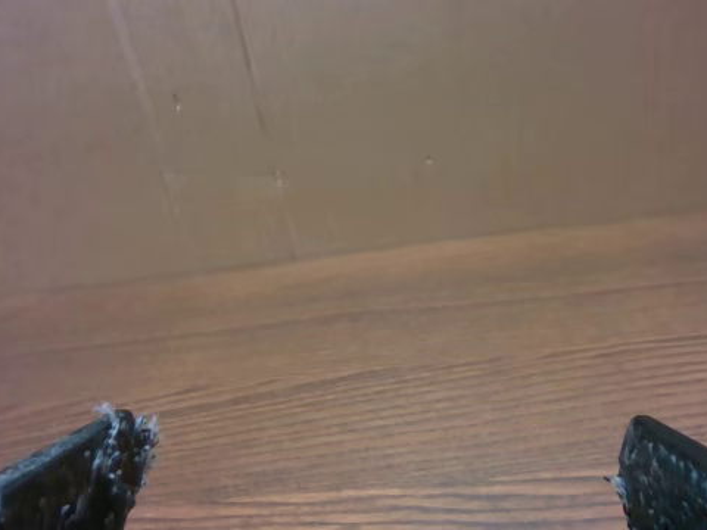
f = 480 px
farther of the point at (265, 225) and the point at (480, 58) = the point at (265, 225)
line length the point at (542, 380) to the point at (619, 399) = 2.2 inches
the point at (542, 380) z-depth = 14.3 inches
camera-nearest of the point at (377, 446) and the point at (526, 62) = the point at (377, 446)
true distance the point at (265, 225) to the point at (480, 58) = 13.6 inches
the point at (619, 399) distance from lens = 12.9 inches
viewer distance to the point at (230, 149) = 24.4 inches
